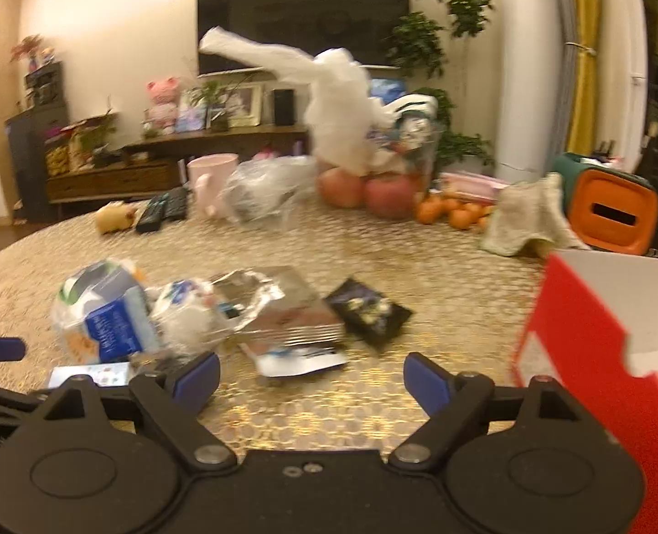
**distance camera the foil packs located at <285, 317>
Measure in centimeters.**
Around 24.7 cm

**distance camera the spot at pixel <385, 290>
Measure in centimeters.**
Around 35.5 cm

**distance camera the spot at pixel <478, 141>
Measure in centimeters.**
Around 149.8 cm

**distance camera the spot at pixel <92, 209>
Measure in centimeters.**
Around 193.6 cm

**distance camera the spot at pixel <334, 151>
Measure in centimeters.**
Around 48.6 cm

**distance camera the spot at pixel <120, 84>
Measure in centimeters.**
Around 174.2 cm

